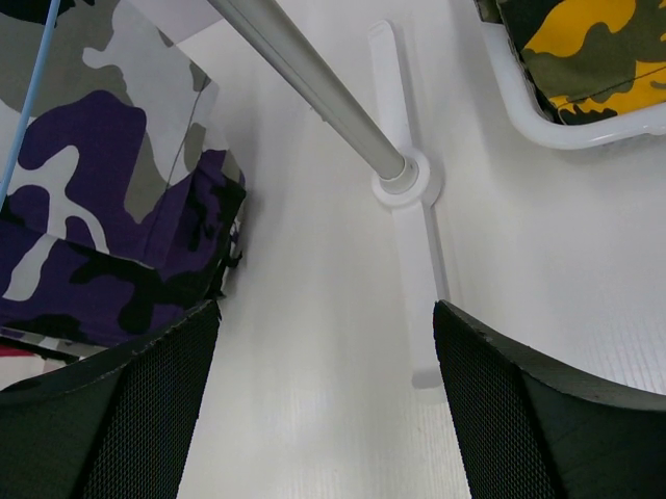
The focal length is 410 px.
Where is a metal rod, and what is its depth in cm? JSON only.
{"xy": [262, 21], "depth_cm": 19.1}
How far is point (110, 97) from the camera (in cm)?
29.9
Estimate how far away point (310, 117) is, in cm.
46.3
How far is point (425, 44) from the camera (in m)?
0.417
